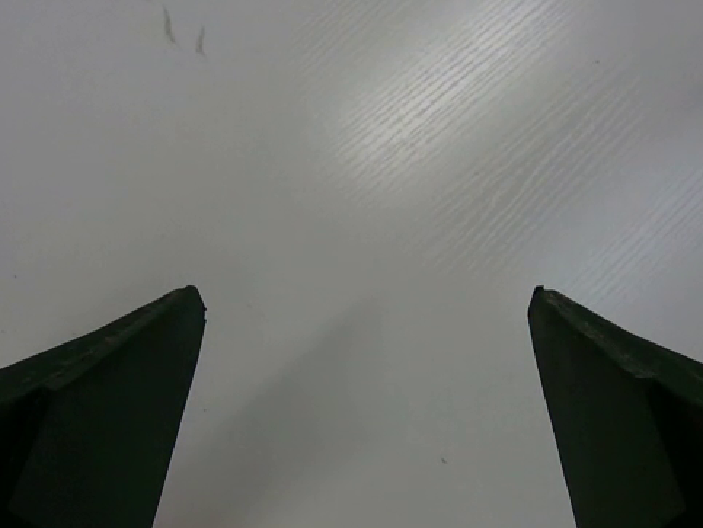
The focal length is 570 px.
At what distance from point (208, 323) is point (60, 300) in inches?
2.89

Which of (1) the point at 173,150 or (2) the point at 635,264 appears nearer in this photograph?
(1) the point at 173,150

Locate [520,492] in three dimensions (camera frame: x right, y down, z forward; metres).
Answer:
(0.097, 0.131, 0.328)

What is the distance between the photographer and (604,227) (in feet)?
1.045

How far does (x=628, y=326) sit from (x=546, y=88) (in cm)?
14.6

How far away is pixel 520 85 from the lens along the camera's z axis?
0.307m

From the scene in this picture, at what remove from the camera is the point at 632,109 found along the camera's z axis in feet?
1.030

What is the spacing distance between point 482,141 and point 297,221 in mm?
110

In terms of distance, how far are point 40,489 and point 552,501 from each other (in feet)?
1.022

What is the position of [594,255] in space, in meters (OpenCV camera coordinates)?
(0.140, -0.005, 0.320)

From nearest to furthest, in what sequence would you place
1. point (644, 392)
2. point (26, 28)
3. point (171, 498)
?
point (644, 392)
point (26, 28)
point (171, 498)

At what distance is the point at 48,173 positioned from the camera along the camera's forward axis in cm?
29.0

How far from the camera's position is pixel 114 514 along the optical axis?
0.109 metres

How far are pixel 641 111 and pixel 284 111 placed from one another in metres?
0.204

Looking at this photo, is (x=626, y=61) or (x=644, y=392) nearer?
(x=644, y=392)

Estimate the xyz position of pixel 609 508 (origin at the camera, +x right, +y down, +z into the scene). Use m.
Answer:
(0.045, 0.043, 0.099)

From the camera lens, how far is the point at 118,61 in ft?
0.944

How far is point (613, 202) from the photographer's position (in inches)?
12.52

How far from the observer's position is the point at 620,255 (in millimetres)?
321

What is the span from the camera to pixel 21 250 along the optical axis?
0.957 feet

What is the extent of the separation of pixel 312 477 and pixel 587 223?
20.9cm

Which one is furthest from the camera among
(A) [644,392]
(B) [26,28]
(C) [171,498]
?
(C) [171,498]
